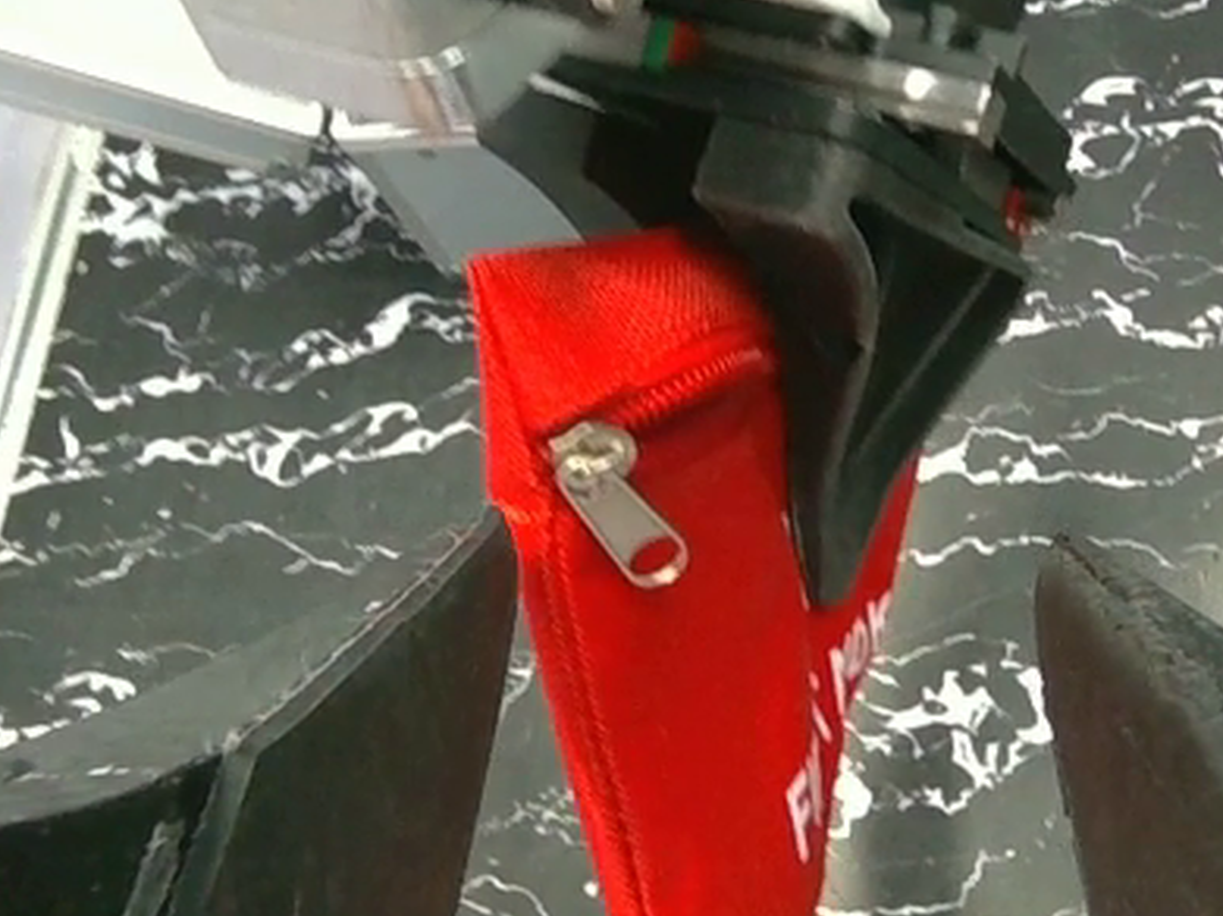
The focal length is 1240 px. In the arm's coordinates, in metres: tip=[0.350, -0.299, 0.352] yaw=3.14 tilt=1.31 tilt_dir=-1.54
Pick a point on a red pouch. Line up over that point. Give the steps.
Red pouch: at (697, 679)
Going straight down, the gripper lands at: (824, 696)
Error right in the picture ≈ -0.014 m
Error up in the picture ≈ -0.006 m
Picture right, in the arm's axes = (cos(yaw), sin(yaw)) = (cos(3.14), sin(3.14)) = (-1.000, 0.002)
Picture up, in the arm's axes = (-sin(yaw), cos(yaw)) = (-0.002, -1.000)
Move = error right * picture right + error up * picture up = -0.014 * (-1.000, 0.002) + (-0.006) * (-0.002, -1.000) = (0.014, 0.006) m
Target = tip + move = (0.350, -0.299) + (0.014, 0.006) = (0.364, -0.293) m
Distance to move = sqrt(0.014^2 + 0.006^2) = 0.015 m
Lined up before moving (within 0.02 m)? 0.015 < 0.02, so yes
